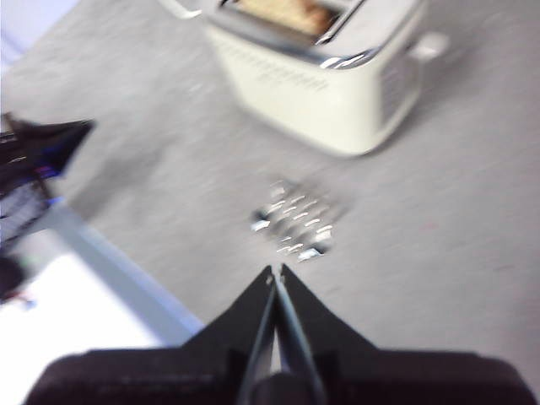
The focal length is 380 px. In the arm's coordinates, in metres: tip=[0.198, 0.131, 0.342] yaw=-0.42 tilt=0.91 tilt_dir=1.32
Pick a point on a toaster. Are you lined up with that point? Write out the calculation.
Toaster: at (326, 72)
Going straight down, the gripper lands at: (340, 383)
Error right in the image ≈ 0.016 m, after correcting for the viewing angle (in raw pixels, the point is left of the landing spot)
Error up in the image ≈ 0.263 m
Image right, in the arm's axes = (cos(yaw), sin(yaw)) = (cos(-0.42), sin(-0.42)) = (0.913, -0.408)
Image up, in the arm's axes = (-sin(yaw), cos(yaw)) = (0.408, 0.913)
Move = error right × image right + error up × image up = 0.016 × (0.913, -0.408) + 0.263 × (0.408, 0.913) = (0.122, 0.234) m
Goal = tip + move = (0.198, 0.131) + (0.122, 0.234) = (0.320, 0.365) m
Distance to move = √(0.122² + 0.234²) = 0.264 m
Lined up (within 0.02 m)? 0.264 ≥ 0.02, so no
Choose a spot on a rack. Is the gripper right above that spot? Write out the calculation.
Rack: at (294, 224)
Going straight down, the gripper lands at: (340, 383)
Error right in the image ≈ -0.045 m
Error up in the image ≈ 0.187 m
Image right, in the arm's axes = (cos(yaw), sin(yaw)) = (cos(-0.42), sin(-0.42)) = (0.913, -0.408)
Image up, in the arm's axes = (-sin(yaw), cos(yaw)) = (0.408, 0.913)
Move = error right × image right + error up × image up = -0.045 × (0.913, -0.408) + 0.187 × (0.408, 0.913) = (0.035, 0.189) m
Goal = tip + move = (0.198, 0.131) + (0.035, 0.189) = (0.233, 0.320) m
Distance to move = √(0.035² + 0.189²) = 0.192 m
Lined up (within 0.02 m)? 0.192 ≥ 0.02, so no
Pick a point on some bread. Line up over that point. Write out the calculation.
Bread: at (283, 14)
Going straight down, the gripper lands at: (340, 383)
Error right in the image ≈ -0.021 m
Error up in the image ≈ 0.328 m
Image right, in the arm's axes = (cos(yaw), sin(yaw)) = (cos(-0.42), sin(-0.42)) = (0.913, -0.408)
Image up, in the arm's axes = (-sin(yaw), cos(yaw)) = (0.408, 0.913)
Move = error right × image right + error up × image up = -0.021 × (0.913, -0.408) + 0.328 × (0.408, 0.913) = (0.115, 0.308) m
Goal = tip + move = (0.198, 0.131) + (0.115, 0.308) = (0.313, 0.439) m
Distance to move = √(0.115² + 0.308²) = 0.329 m
Lined up already (within 0.02 m)? 0.329 ≥ 0.02, so no
